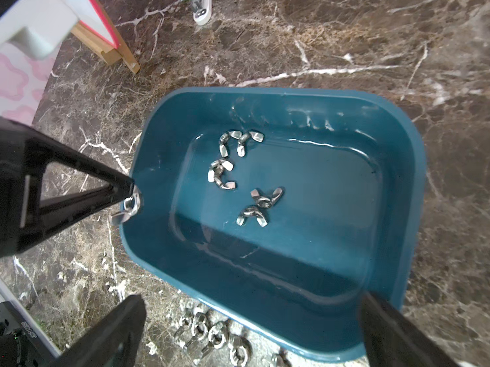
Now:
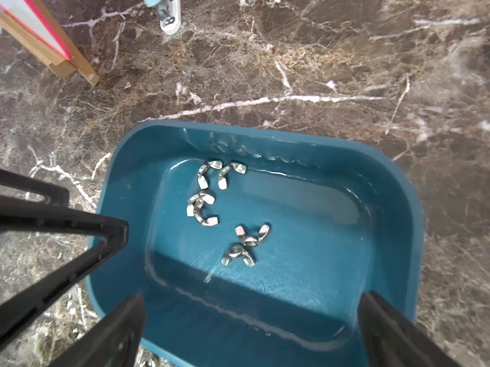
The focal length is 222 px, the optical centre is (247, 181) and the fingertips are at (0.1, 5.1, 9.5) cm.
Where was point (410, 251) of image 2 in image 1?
[410, 201]
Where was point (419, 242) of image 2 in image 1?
[420, 193]
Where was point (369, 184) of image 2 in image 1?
[379, 142]
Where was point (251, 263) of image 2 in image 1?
[264, 223]
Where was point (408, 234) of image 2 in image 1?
[410, 185]
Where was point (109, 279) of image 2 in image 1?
[138, 234]
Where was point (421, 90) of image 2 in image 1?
[439, 56]
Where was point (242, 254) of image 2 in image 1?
[256, 213]
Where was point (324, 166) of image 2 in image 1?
[336, 126]
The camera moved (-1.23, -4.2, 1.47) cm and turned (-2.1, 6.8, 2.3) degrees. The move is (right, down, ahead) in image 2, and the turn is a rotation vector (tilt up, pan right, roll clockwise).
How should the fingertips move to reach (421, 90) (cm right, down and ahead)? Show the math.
Match in image 1: (439, 56)
Lens distortion: small
With the camera's turn undone = (439, 56) rotated by (2.1, -6.8, -2.3) degrees = (396, 50)
Parallax in y = 50 − 90 = -40 px
Pixels from centre = 50 − 181 = -131 px
Depth = (focal length × move down − pixels from centre × move ahead) ÷ parallax = (222 × (-4.2) − (-131) × 1.47) ÷ (-40) = (-932.4 − (-192.57)) ÷ (-40) = -739.83 ÷ (-40) = 18.5 cm
Right of the camera ≈ 14.5 cm
Down from the camera ≈ -7.1 cm
From the fingertips = (right, down, depth) − fingertips = (14.5, -7.1, 18.5) − (0.1, 5.1, 9.5) = (14.4, -12.2, 9.0) cm
Between the fingers? no
